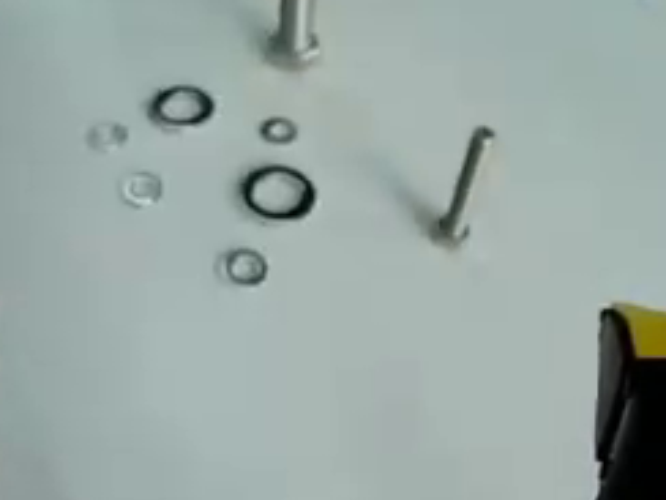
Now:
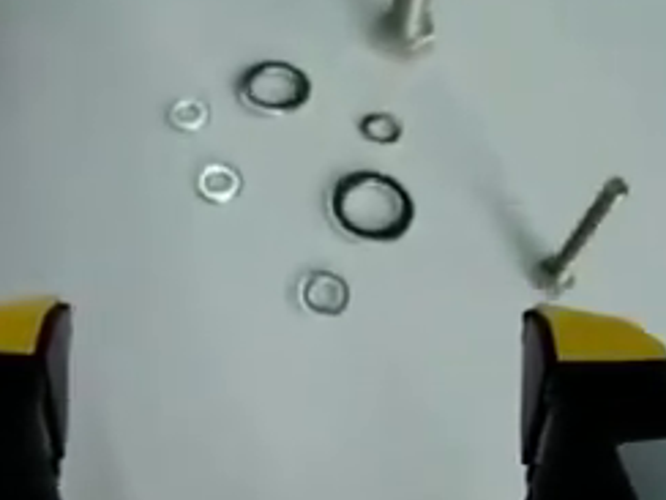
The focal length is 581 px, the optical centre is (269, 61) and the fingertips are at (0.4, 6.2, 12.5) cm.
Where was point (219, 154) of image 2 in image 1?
[139, 166]
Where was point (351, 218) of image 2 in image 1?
[260, 204]
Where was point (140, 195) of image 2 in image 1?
[71, 206]
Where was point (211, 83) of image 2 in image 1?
[127, 109]
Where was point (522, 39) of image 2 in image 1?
[402, 44]
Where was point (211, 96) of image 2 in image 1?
[128, 120]
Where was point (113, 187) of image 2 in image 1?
[46, 202]
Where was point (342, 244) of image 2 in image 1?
[255, 227]
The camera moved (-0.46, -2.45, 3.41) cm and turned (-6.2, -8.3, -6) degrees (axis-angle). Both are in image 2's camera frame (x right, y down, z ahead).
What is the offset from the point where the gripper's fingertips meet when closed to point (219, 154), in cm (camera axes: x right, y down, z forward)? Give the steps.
In image 1: (139, 166)
Lens distortion: small
With the camera's turn undone = (139, 166) rotated by (6.2, 8.3, 6) degrees = (220, 91)
Parallax in y = 91 - 154 = -63 px
Pixels from centre = 91 - 61 = 30 px
Depth = (focal length · move down - pixels from centre · move ahead) / parallax = (581 · (-2.45) - 30 · 3.41) / (-63) = (-1423.45 - 102.3) / (-63) = -1525.75 / (-63) = 24.2 cm
Right of the camera = (x - centre x) · depth / focal length = (219 - 269) · 24.2 / 581 = -2.1 cm
Down from the camera = (y - centre y) · depth / focal length = (154 - 61) · 24.2 / 581 = 3.9 cm
Offset = (right, down, depth) - fingertips = (-2.1, 3.9, 24.2) - (0.4, 6.2, 12.5) = (-2.5, -2.3, 11.7) cm
If I closed now, would that point be between the fingertips? no
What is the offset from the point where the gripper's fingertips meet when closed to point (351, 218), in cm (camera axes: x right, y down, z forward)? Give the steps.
In image 1: (260, 204)
Lens distortion: small
With the camera's turn undone = (260, 204) rotated by (6.2, 8.3, 6) degrees = (332, 142)
Parallax in y = 142 - 218 = -76 px
Pixels from centre = 142 - 61 = 81 px
Depth = (focal length · move down - pixels from centre · move ahead) / parallax = (581 · (-2.45) - 81 · 3.41) / (-76) = (-1423.45 - 276.21) / (-76) = -1699.66 / (-76) = 22.4 cm
Right of the camera ≈ 3.3 cm
Down from the camera ≈ 6.2 cm
Offset = (right, down, depth) - fingertips = (3.3, 6.2, 22.4) - (0.4, 6.2, 12.5) = (2.9, 0.0, 9.9) cm
If I closed now, would that point be between the fingertips? no
